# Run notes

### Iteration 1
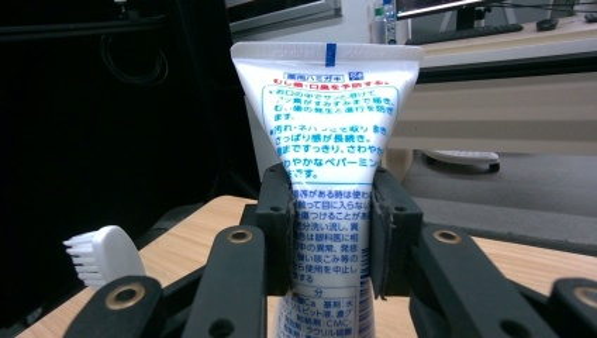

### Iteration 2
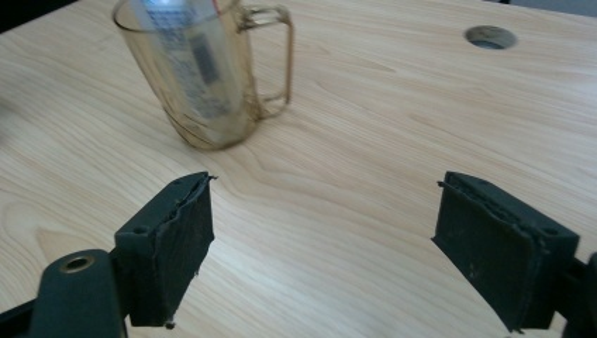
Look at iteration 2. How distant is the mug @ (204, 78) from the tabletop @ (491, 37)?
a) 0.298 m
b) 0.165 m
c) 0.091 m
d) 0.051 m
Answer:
a)
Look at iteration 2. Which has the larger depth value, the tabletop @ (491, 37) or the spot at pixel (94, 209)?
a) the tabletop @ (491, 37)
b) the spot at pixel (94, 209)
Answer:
a)
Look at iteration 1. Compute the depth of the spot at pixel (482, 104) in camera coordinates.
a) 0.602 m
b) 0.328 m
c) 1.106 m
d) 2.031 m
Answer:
c)
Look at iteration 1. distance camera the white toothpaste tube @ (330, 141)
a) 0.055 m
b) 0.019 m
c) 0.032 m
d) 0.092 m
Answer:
d)
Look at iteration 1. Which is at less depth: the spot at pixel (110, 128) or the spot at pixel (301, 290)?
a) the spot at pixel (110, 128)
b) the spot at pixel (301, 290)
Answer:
b)
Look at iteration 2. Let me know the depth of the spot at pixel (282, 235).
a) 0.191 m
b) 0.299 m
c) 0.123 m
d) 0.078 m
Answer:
a)
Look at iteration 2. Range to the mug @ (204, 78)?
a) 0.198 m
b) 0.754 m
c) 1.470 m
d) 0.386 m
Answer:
a)
